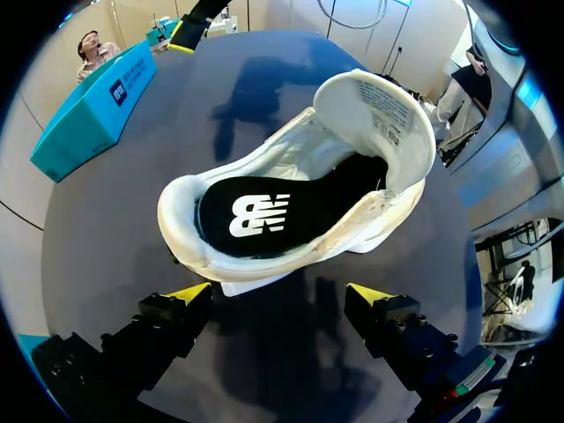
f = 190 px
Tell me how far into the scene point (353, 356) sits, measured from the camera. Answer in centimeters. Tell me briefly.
The depth of point (353, 356) is 15.1 cm.

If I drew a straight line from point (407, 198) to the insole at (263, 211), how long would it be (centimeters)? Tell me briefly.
A string stretched from point (407, 198) to the insole at (263, 211) would measure 14.3 cm.

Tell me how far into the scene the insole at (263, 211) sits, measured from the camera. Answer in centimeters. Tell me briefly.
The distance between the lens and the insole at (263, 211) is 13.8 cm.

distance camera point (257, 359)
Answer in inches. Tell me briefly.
Point (257, 359) sits 5.8 in from the camera.

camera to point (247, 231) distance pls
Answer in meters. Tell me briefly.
The z-distance from the camera to point (247, 231) is 0.126 m.

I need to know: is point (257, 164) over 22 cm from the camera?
No.

